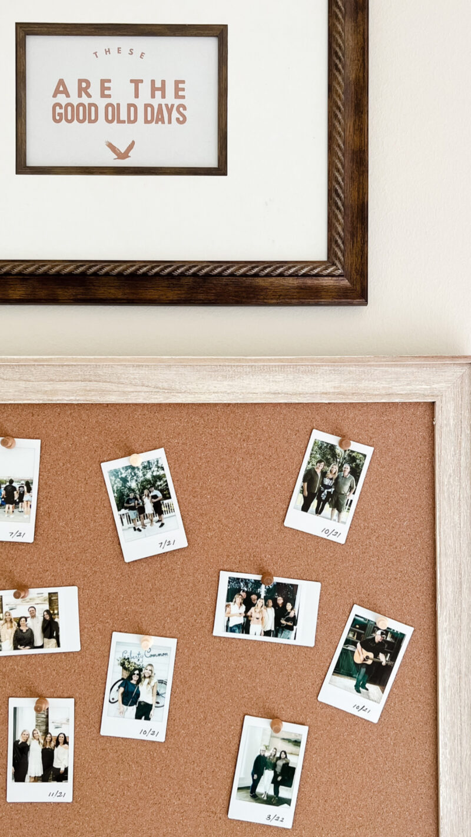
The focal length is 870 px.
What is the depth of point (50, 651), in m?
0.722
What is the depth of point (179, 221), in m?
0.719
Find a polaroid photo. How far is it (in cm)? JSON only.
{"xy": [365, 664], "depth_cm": 72.7}
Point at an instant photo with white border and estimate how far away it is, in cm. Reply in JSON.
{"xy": [155, 513], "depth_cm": 72.4}
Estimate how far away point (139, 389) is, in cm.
72.1
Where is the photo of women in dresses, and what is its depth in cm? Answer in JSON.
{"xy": [268, 767], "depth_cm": 72.1}
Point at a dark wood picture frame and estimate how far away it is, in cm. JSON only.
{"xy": [123, 32], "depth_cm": 70.9}
